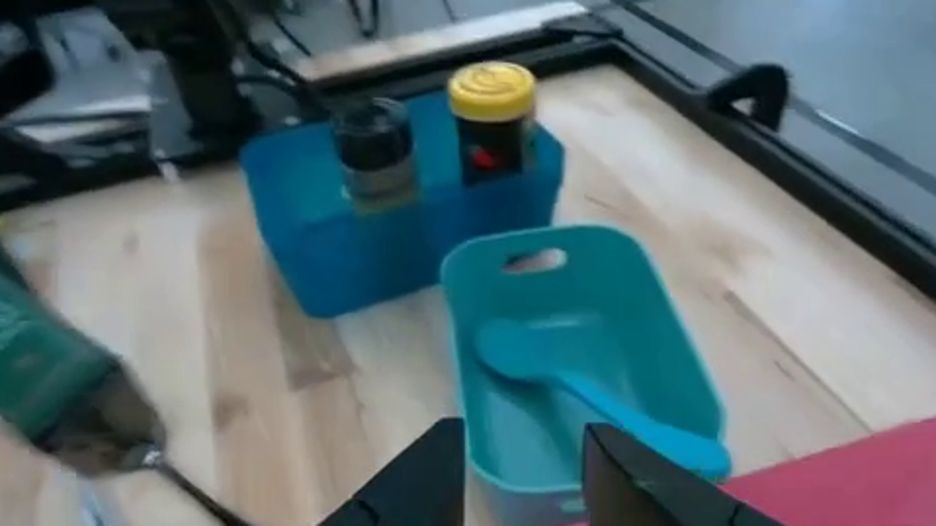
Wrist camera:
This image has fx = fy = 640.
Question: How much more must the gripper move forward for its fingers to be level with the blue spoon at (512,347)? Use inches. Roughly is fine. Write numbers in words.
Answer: Nine inches.

